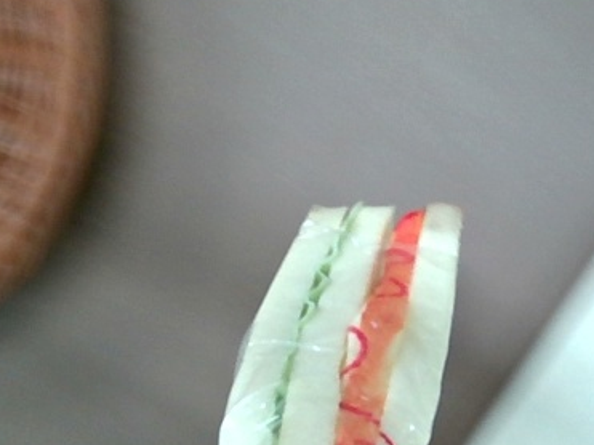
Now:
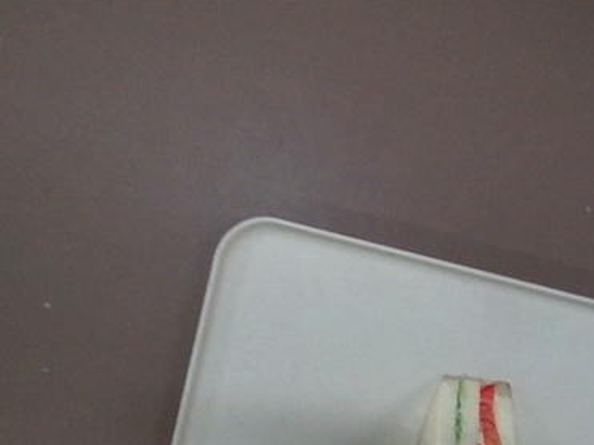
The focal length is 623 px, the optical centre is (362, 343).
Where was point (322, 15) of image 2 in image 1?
out of view
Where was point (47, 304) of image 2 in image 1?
hidden
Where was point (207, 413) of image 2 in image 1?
[503, 432]
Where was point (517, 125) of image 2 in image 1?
out of view
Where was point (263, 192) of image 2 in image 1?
out of view
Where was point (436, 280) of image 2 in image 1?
out of view
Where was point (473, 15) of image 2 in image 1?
out of view
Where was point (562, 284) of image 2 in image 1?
out of view
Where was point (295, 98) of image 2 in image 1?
out of view
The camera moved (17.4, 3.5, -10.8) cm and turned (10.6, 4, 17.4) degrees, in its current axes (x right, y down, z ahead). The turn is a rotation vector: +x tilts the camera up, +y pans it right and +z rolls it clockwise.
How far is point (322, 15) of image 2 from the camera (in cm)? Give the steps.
Same point in image 1: out of view, so can't triangulate
Depth by eye: about 40.6 cm
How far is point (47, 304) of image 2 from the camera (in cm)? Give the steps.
Same point in image 1: hidden, so can't triangulate
Depth by eye: about 41.1 cm
